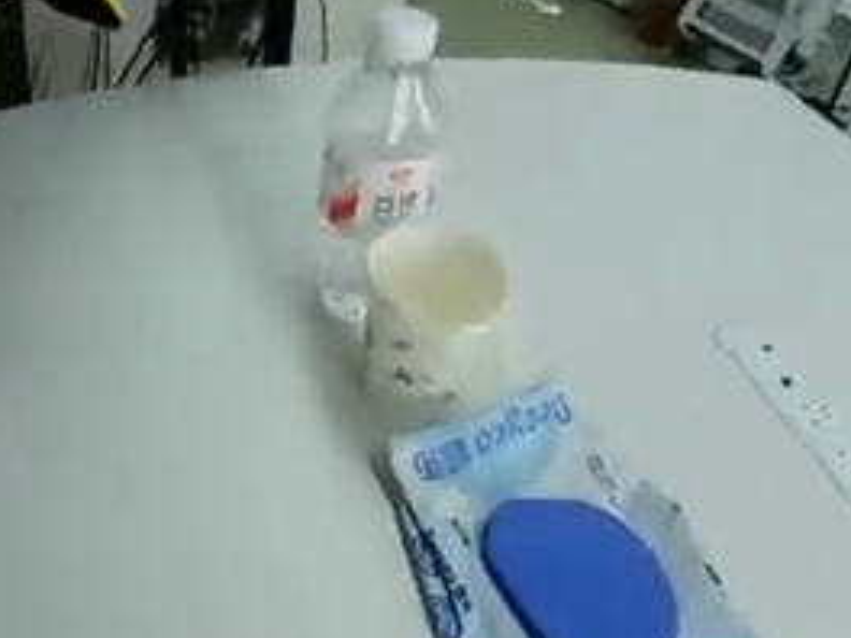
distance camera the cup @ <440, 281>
Around 31.2 cm

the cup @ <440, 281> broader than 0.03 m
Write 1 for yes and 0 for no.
1

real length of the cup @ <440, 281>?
Around 9.4 cm

